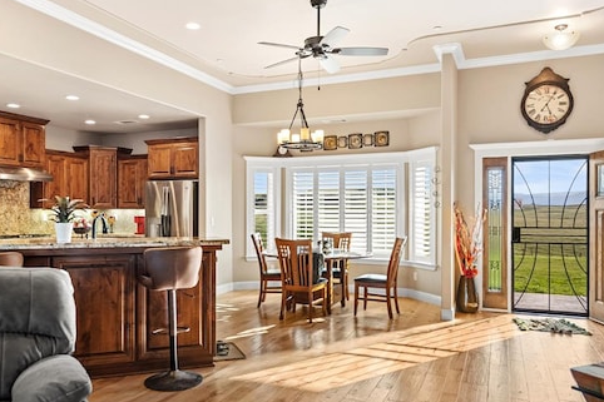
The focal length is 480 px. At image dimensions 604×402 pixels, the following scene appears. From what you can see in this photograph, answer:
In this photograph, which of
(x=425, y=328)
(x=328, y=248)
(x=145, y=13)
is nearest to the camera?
(x=145, y=13)

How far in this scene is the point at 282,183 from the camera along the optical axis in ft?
27.3

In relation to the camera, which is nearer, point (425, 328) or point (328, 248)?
point (425, 328)

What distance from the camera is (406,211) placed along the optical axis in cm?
762

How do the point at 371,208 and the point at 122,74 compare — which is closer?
the point at 122,74

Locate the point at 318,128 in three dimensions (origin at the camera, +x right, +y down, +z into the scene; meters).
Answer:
(0.27, -1.21, 8.10)

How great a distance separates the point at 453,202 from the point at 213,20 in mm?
3656

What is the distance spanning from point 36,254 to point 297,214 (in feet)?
16.8

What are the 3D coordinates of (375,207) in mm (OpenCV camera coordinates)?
(1162, 100, 7858)

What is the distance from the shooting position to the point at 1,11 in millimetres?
3947

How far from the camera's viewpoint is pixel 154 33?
17.1 ft

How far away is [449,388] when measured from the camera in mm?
3801

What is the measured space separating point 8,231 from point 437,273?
20.9ft

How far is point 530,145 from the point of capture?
21.0 ft

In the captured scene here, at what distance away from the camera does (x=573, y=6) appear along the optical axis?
4.90 meters

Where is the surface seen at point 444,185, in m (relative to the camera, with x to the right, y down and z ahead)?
(1.76, -0.19, 6.19)

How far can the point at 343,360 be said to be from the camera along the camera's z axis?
4457 mm

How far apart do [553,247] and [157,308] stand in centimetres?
633

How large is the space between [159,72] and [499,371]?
5.00 metres

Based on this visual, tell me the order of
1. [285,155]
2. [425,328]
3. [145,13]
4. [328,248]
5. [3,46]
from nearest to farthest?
[3,46], [145,13], [425,328], [328,248], [285,155]

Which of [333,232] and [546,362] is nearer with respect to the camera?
[546,362]

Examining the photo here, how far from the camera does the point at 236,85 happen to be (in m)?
7.70

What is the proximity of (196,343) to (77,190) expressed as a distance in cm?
474
